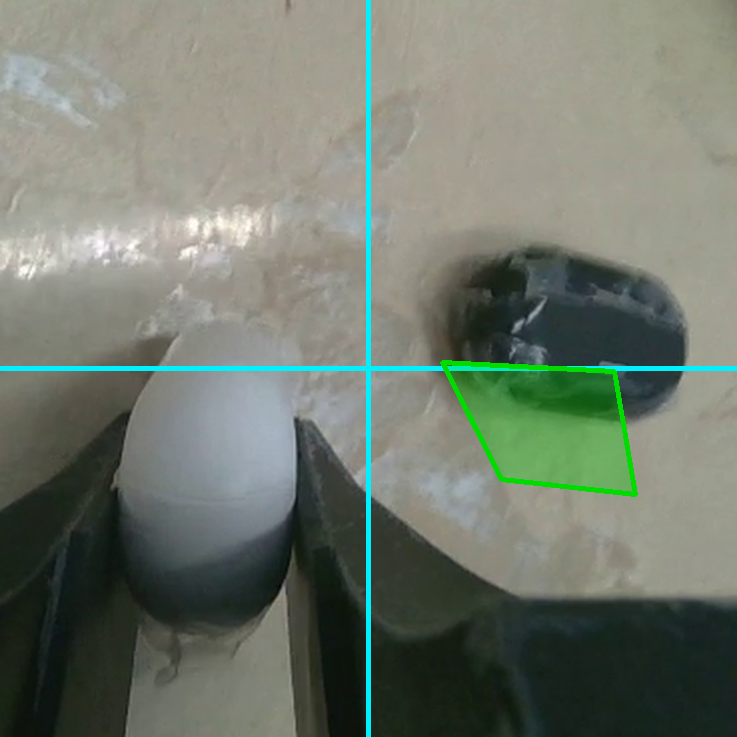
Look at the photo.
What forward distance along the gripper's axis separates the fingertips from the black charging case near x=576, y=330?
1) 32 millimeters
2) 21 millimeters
1)
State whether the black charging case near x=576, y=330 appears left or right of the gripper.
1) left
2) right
2)
